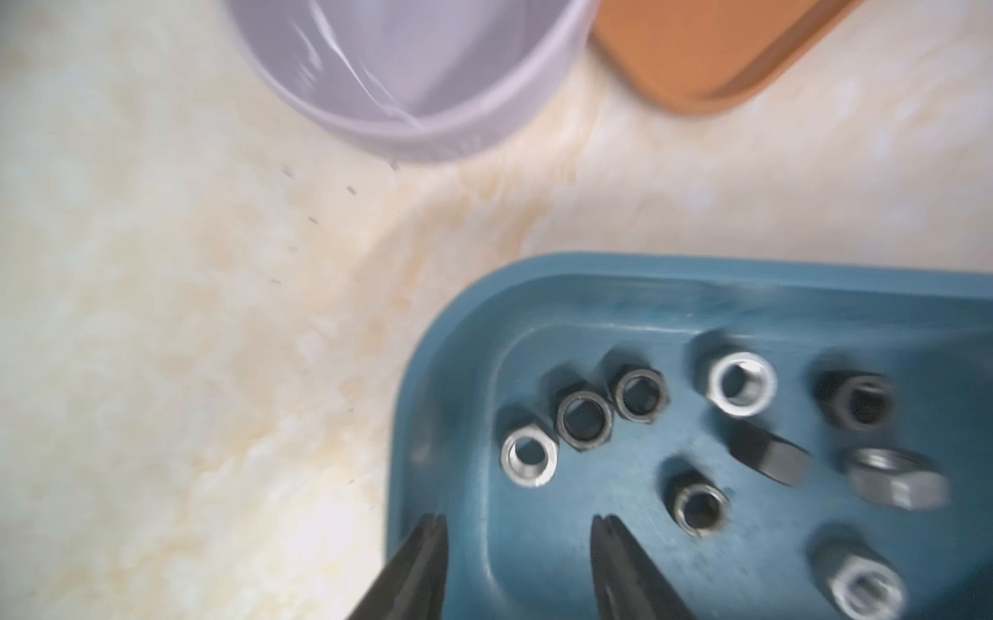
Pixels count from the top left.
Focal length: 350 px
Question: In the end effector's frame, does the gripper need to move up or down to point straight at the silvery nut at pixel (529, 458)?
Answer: down

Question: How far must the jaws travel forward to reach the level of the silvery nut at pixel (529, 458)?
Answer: 46 millimetres

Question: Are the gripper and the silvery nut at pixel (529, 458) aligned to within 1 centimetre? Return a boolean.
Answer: false

